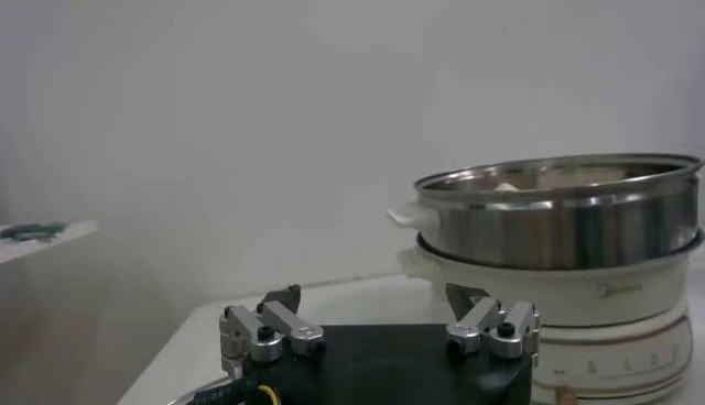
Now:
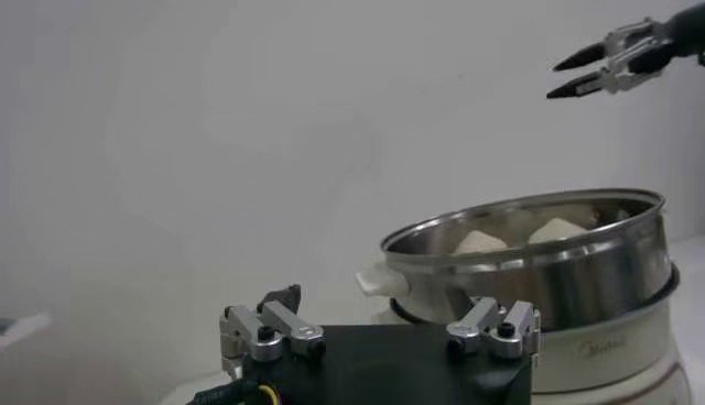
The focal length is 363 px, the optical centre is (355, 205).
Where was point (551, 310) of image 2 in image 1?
[573, 250]
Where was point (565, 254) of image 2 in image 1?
[594, 200]
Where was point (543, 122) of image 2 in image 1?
[588, 88]
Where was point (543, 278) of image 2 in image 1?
[570, 220]
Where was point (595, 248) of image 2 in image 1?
[625, 197]
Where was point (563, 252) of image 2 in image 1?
[592, 198]
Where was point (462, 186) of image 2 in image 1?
[495, 145]
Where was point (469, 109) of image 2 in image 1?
[513, 67]
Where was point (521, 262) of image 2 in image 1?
[550, 204]
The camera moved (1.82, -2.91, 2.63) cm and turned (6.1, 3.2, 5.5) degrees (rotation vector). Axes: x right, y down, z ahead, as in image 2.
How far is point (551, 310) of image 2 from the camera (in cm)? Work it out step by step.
Match in image 1: (573, 250)
Lens distortion: small
Corrected for the turn = (573, 250) rotated by (-6.1, -3.2, -5.5) degrees = (554, 268)
Parallax in y = 268 - 310 = -42 px
Pixels from centre = 268 - 205 = 63 px
Depth = (focal length · move down - pixels from centre · move ahead) / parallax = (363 · (-2.91) - 63 · 2.63) / (-42) = (-1056.33 - 165.69) / (-42) = -1222.02 / (-42) = 29.1 cm
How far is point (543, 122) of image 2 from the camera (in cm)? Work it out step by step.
Match in image 1: (588, 88)
Lens distortion: small
Corrected for the turn = (588, 88) rotated by (-6.1, -3.2, -5.5) degrees = (544, 113)
Parallax in y = 113 - 122 = -9 px, too small to triangulate
Estimated depth ≈ 75.9 cm
